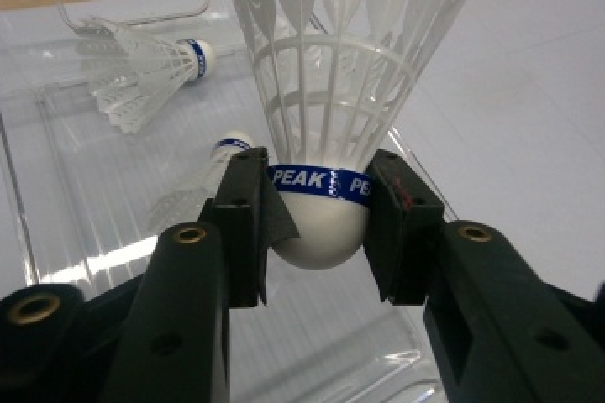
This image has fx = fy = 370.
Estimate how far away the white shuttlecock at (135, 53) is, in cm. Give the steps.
True size ≈ 5.2 cm
Edges: (110, 22), (170, 96)
Size in the image = √((170 - 110)² + (96 - 22)²) = 95 px
Depth = focal length × true size / size in the image = 370 × 5.2 / 95 = 20.3 cm
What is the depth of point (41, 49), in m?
0.25
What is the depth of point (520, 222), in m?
0.26
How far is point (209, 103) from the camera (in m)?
0.26
